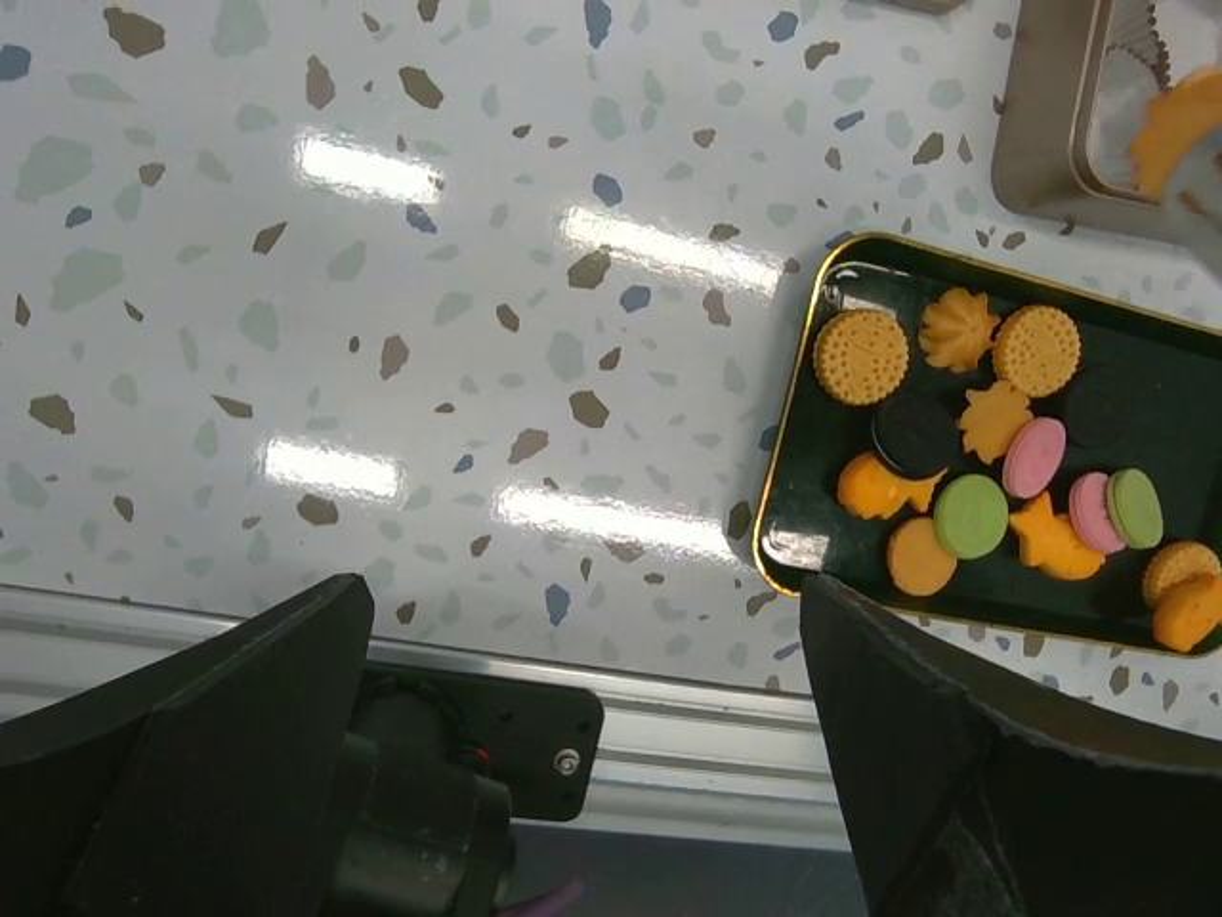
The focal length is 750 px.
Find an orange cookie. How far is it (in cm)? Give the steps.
Position in the image: (999, 411)
Endpoints: (964, 451), (1013, 387)
Size in pixels = sqrt((1013 - 964)^2 + (451 - 387)^2) = 81 px
Real size: about 4.2 cm
Distance from the camera = focal length * real size / size in pixels = 750 * 4.2 / 81 = 38.9 cm
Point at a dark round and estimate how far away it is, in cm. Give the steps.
Position in the image: (913, 428)
Endpoints: (883, 403), (947, 467)
Size in pixels = sqrt((947 - 883)^2 + (467 - 403)^2) = 91 px
Real size: about 4.4 cm
Distance from the camera = focal length * real size / size in pixels = 750 * 4.4 / 91 = 36.3 cm
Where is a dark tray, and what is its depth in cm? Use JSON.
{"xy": [1169, 358], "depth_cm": 41.6}
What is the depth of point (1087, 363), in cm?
40.6
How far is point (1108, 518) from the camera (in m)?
0.402
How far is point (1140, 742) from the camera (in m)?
0.067
